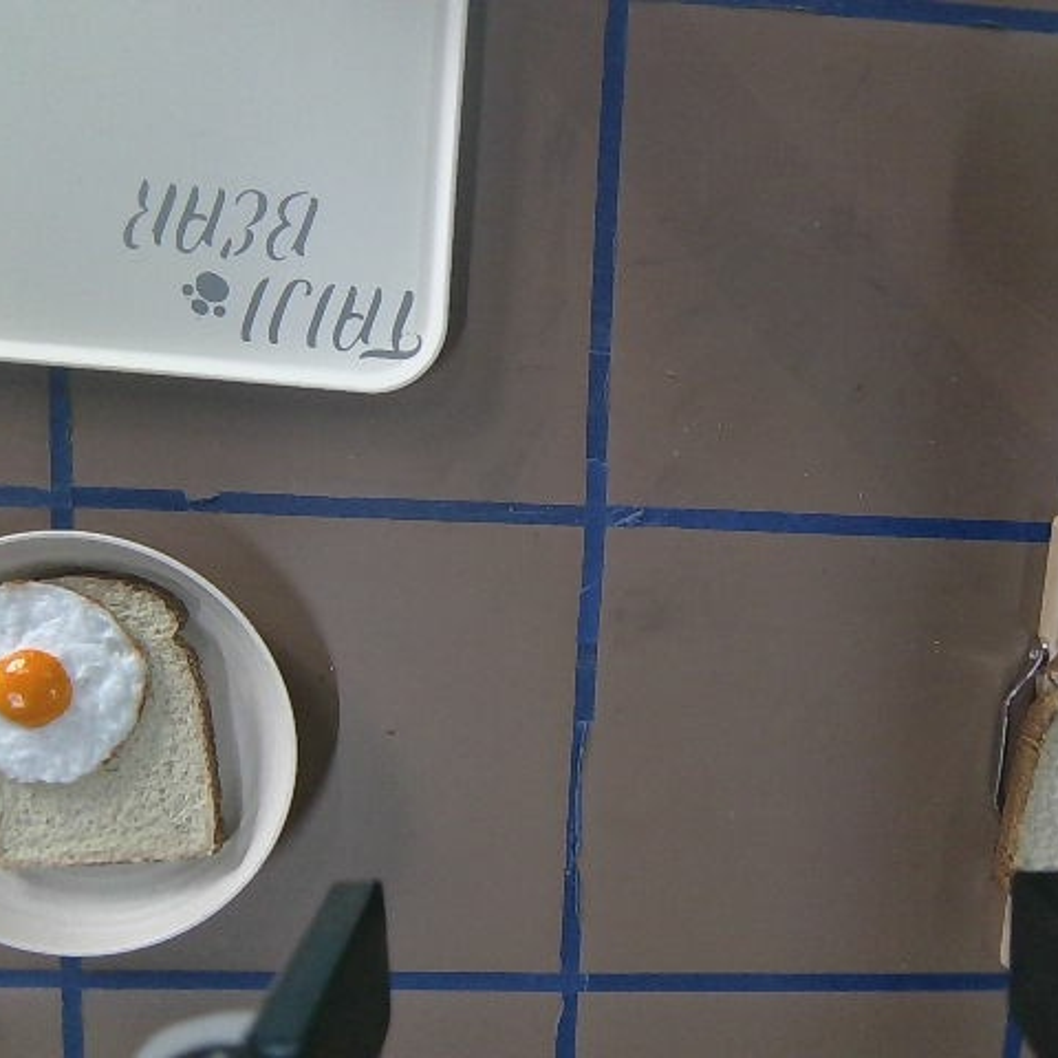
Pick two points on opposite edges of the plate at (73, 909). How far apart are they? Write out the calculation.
Physical size ≈ 19.8 cm
Edges: (101, 536), (101, 953)
Apparent size = 953 − 536 = 417 px
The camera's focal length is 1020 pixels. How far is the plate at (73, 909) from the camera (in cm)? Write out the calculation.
Distance from the camera = focal length × physical size ÷ apparent size = 1020 × 19.8 ÷ 417 = 48.4 cm
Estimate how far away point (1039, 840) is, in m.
0.494
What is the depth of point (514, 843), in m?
0.505
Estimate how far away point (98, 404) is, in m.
0.462
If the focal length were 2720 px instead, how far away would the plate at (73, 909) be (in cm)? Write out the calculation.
Distance from the camera = focal length × physical size ÷ apparent size = 2720 × 19.8 ÷ 417 = 129.2 cm
